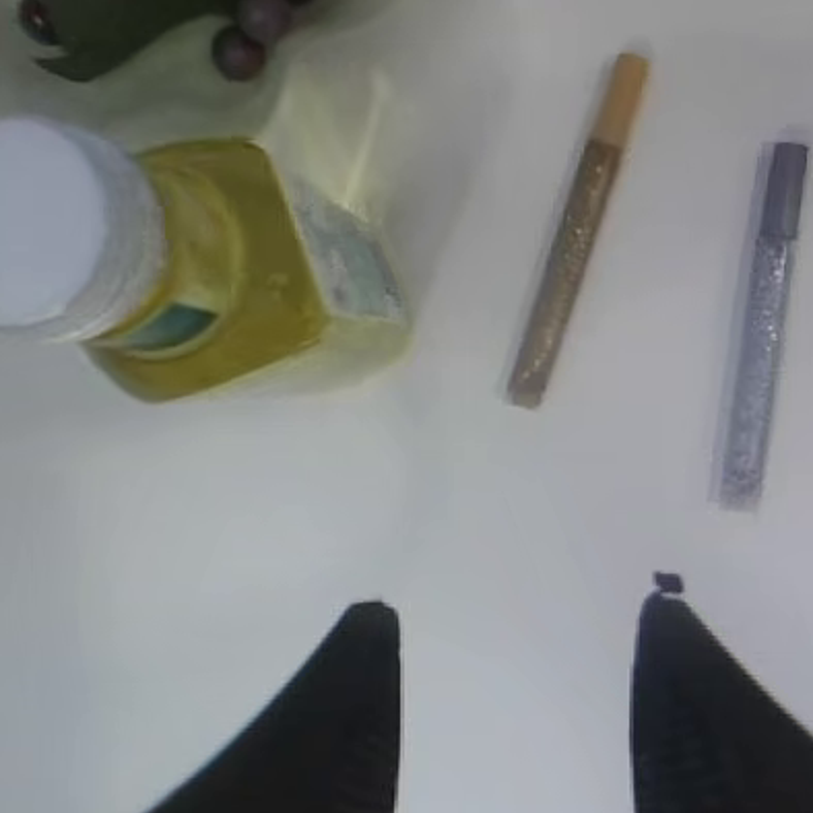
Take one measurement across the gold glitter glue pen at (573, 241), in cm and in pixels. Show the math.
True size: about 13.1 cm
Opposite edges: (520, 406), (635, 54)
Apparent size = sqrt((635 - 520)^2 + (406 - 54)^2) = 370 px
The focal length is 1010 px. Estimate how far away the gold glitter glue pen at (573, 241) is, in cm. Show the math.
Distance from the camera = focal length * true size / apparent size = 1010 * 13.1 / 370 = 35.8 cm
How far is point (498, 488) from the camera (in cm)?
37.5
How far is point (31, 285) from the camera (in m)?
0.18
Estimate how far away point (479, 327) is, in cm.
37.5
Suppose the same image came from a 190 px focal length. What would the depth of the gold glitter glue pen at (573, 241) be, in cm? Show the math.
Distance from the camera = focal length * true size / apparent size = 190 * 13.1 / 370 = 6.7 cm
